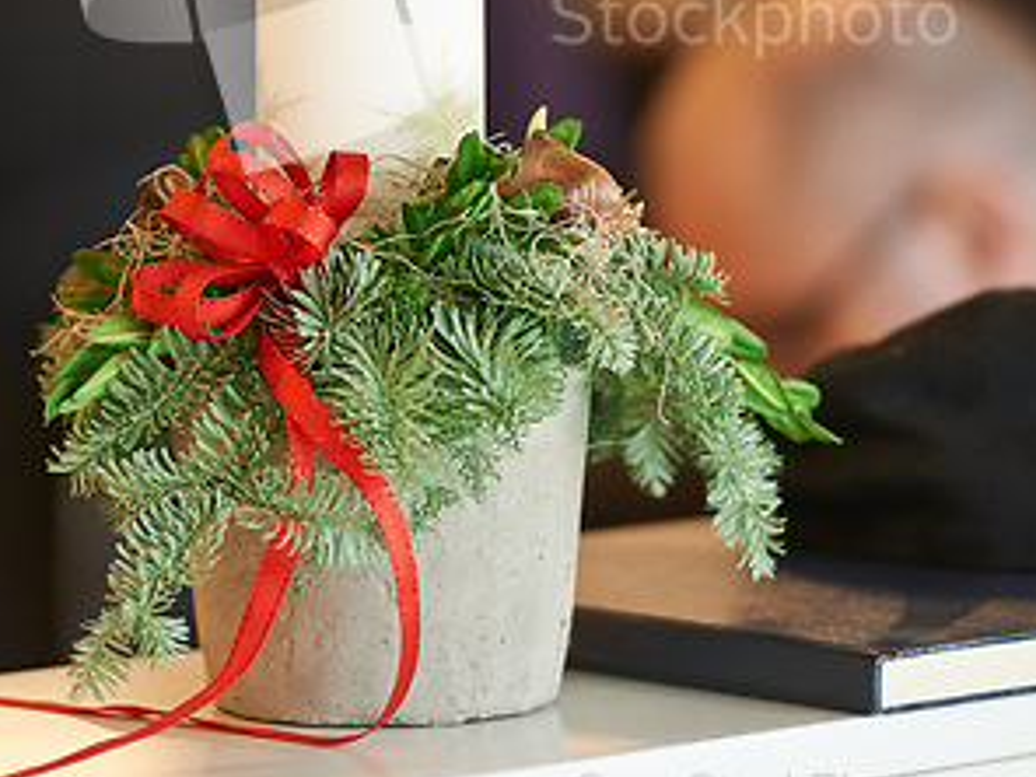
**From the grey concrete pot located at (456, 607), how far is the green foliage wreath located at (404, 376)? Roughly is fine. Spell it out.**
Nine centimetres

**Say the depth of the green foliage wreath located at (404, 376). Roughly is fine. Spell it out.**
One hundred seven centimetres

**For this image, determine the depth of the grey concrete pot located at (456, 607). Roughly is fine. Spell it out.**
One hundred eleven centimetres

